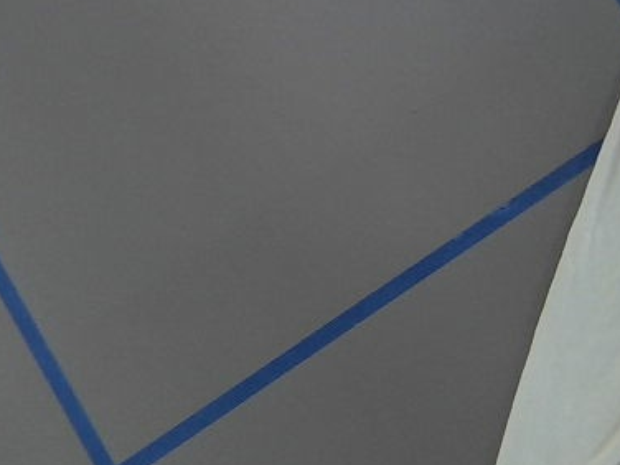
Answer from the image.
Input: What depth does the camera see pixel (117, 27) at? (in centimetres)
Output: That's 47.1 centimetres.
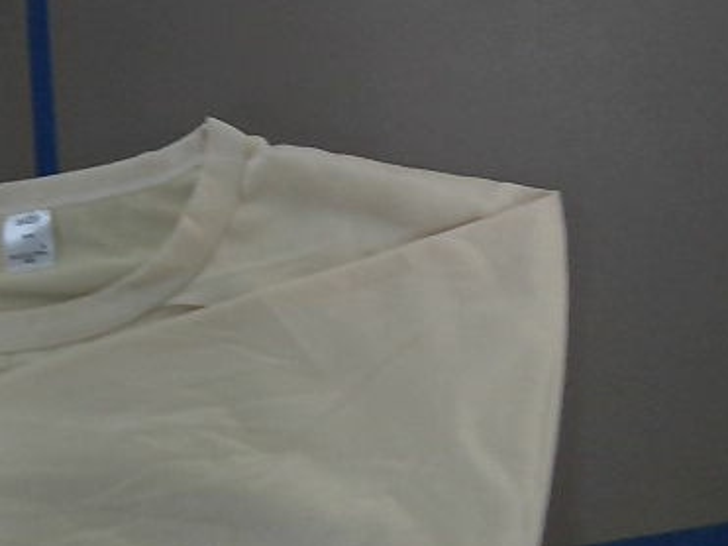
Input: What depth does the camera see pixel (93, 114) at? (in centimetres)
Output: That's 40.8 centimetres.
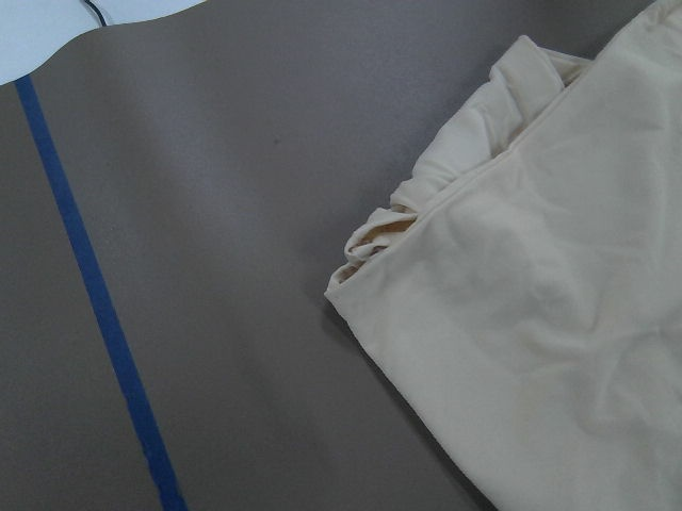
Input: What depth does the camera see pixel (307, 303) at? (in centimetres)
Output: That's 25.5 centimetres.
